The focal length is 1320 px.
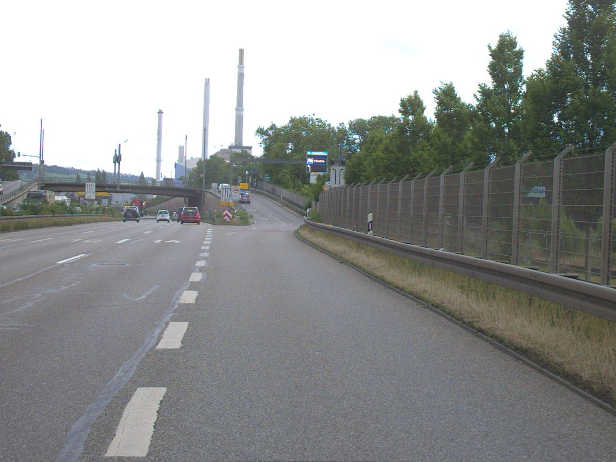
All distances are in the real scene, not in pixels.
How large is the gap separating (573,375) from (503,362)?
1.66 meters

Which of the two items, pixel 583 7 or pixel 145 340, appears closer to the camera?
pixel 145 340

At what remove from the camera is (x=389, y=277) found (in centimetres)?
2644

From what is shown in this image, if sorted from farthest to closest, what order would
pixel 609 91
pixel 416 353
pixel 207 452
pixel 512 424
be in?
pixel 609 91
pixel 416 353
pixel 512 424
pixel 207 452

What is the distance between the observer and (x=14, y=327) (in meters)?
16.1

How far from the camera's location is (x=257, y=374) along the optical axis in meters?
12.0

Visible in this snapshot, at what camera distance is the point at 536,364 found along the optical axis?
1235cm

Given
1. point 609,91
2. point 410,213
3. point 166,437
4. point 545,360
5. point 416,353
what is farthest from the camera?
point 410,213

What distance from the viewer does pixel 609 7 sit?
91.6ft

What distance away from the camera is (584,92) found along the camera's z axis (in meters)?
27.3

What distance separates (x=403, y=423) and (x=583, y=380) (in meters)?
2.16

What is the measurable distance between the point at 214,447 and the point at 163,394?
2387 mm

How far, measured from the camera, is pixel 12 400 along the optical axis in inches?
405

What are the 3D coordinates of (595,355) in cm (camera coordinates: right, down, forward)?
(258, 111, 1188)

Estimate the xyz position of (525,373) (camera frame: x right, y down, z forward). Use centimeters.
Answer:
(199, 130, 1210)

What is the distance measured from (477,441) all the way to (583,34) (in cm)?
2074

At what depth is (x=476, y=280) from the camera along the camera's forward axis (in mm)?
20348

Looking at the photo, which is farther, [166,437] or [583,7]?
[583,7]

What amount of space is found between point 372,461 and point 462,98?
1459 inches

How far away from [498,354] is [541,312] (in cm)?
202

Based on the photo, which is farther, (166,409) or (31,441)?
(166,409)

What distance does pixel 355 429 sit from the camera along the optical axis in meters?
9.10

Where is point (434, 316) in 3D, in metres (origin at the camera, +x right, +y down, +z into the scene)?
(1.76, 1.18, 18.26)
